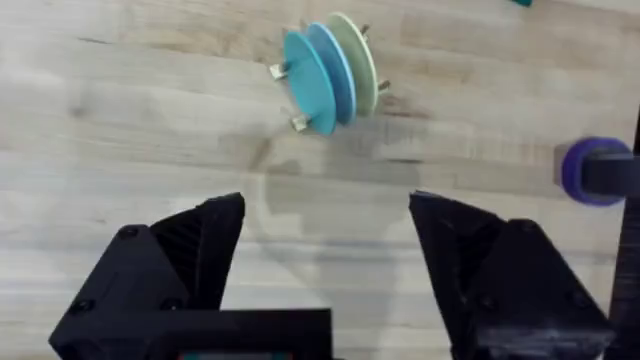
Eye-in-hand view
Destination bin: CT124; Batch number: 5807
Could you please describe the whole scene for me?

Two black gripper fingers reach in from the bottom of the view over a pale, wood-grained surface. Beyond them is an object made of rounded discs in teal, blue and pale green, with small metallic-looking pieces sticking out at its sides. A purple, rounded item with a dark part sits at the right, and a bit of teal shows at the top edge.

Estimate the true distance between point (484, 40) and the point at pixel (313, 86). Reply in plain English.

Around 0.268 meters.

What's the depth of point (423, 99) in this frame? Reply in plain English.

That's 0.483 meters.

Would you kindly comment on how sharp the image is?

Somewhat soft and slightly blurry.

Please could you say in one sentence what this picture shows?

The picture shows an open black gripper above a light wooden surface with a colorful object made of discs on it.

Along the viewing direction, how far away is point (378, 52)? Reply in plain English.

0.469 meters, roughly.

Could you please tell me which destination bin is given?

The destination bin is CT124.

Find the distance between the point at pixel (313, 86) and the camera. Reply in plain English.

It's 0.374 meters away.

